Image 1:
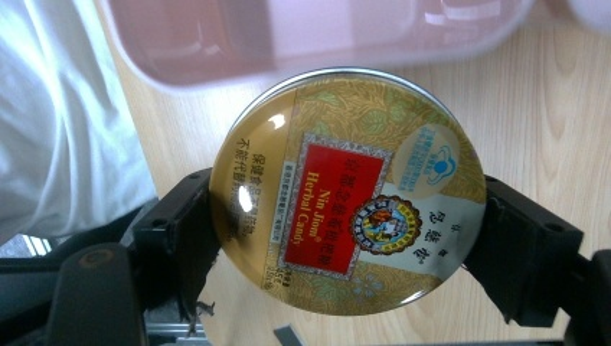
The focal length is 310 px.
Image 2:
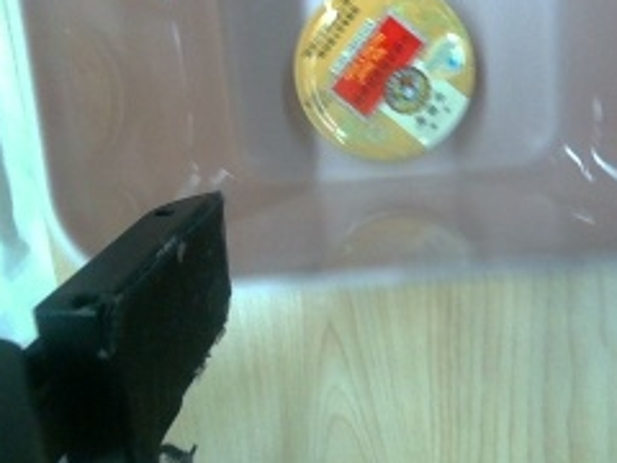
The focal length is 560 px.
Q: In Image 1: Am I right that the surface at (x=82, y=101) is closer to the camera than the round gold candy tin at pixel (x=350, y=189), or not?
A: nope
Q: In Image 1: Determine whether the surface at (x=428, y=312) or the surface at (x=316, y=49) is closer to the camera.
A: the surface at (x=316, y=49)
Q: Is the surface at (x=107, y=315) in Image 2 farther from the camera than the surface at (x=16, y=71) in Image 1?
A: nope
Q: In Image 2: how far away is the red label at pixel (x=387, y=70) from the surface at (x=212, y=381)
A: around 0.172 m
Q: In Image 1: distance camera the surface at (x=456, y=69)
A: around 0.238 m
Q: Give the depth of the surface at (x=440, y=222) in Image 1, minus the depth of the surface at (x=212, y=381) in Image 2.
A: -0.209 m
